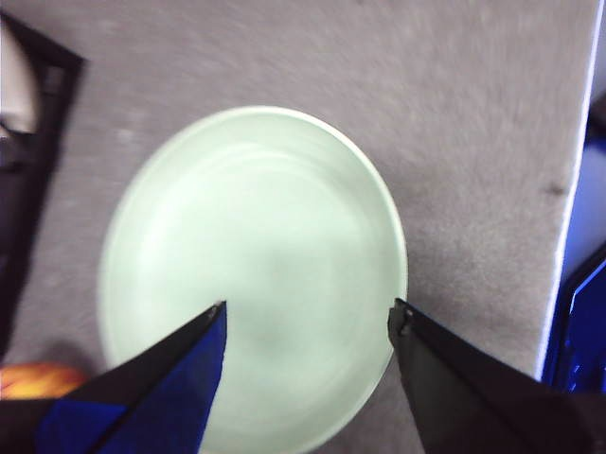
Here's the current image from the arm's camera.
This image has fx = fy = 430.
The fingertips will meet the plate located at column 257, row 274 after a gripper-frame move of 0.032 m left, 0.047 m down and 0.120 m forward.
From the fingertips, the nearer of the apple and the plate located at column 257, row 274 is the plate.
